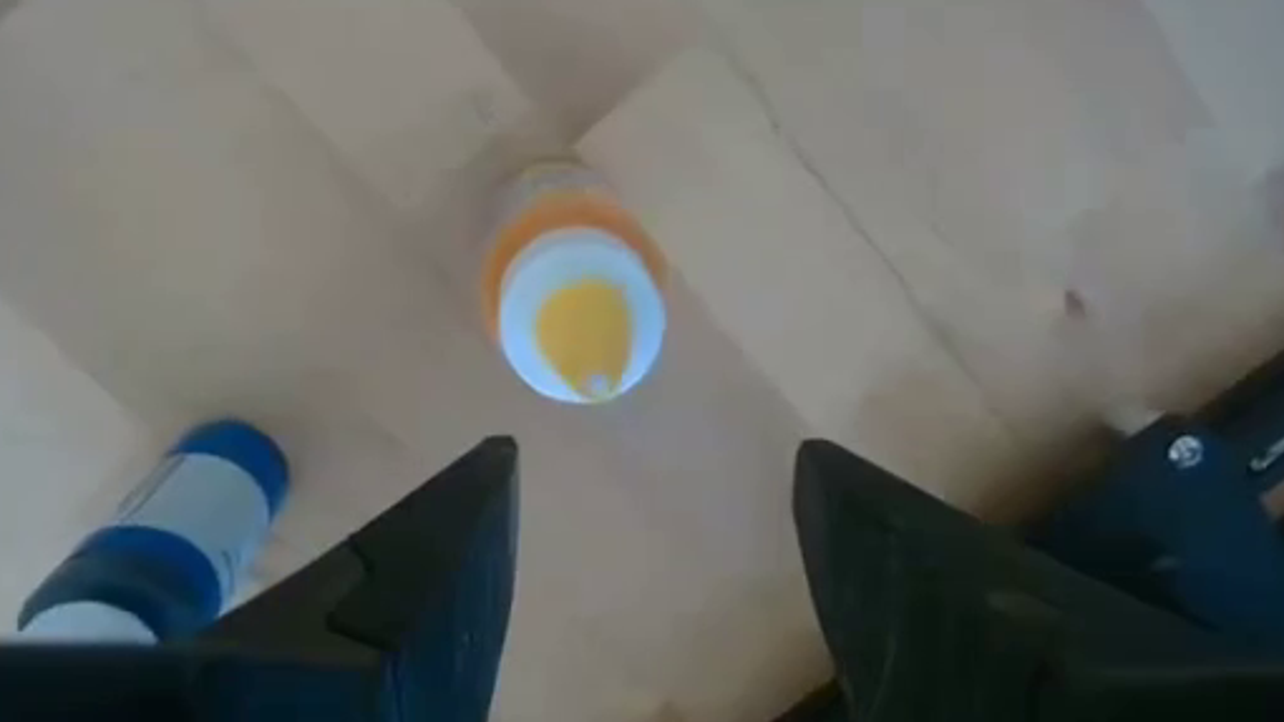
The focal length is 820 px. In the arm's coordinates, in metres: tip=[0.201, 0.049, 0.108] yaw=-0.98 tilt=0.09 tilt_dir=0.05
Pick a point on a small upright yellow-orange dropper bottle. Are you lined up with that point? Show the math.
Small upright yellow-orange dropper bottle: at (575, 318)
Where the gripper would land: (600, 278)
Gap right in the picture ≈ -0.010 m
Gap up in the picture ≈ 0.015 m (measured parallel to the ground, though from here the point appears below the landing spot)
Picture right, in the arm's axes = (cos(yaw), sin(yaw)) = (cos(-0.98), sin(-0.98)) = (0.557, -0.830)
Picture up, in the arm's axes = (-sin(yaw), cos(yaw)) = (0.830, 0.557)
Move = gap right * picture right + gap up * picture up = -0.010 * (0.557, -0.830) + 0.015 * (0.830, 0.557) = (0.007, 0.017) m
Goal = tip + move = (0.201, 0.049) + (0.007, 0.017) = (0.208, 0.066) m
Length of the move = sqrt(0.007^2 + 0.017^2) = 0.018 m
Lined up (within 0.02 m)? 0.018 < 0.02, so yes
